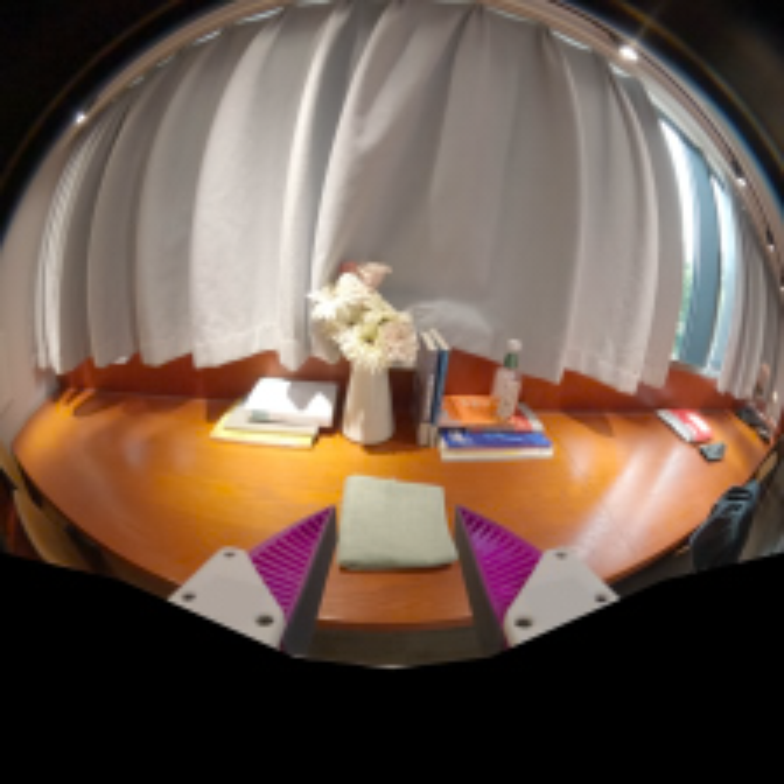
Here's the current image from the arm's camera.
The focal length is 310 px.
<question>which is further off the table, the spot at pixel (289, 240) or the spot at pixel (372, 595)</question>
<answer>spot at pixel (289, 240)</answer>
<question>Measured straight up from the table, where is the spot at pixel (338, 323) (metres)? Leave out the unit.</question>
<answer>0.291</answer>
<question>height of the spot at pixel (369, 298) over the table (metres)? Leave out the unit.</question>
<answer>0.333</answer>
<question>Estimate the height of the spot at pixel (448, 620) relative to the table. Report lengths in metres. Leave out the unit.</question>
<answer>0.000</answer>
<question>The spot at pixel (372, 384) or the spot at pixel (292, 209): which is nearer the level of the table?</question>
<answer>spot at pixel (372, 384)</answer>
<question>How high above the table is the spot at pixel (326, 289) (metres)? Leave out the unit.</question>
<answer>0.350</answer>
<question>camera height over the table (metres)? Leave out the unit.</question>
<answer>0.439</answer>
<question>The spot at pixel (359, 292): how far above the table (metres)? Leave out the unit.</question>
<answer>0.347</answer>
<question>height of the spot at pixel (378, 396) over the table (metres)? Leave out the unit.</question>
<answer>0.113</answer>
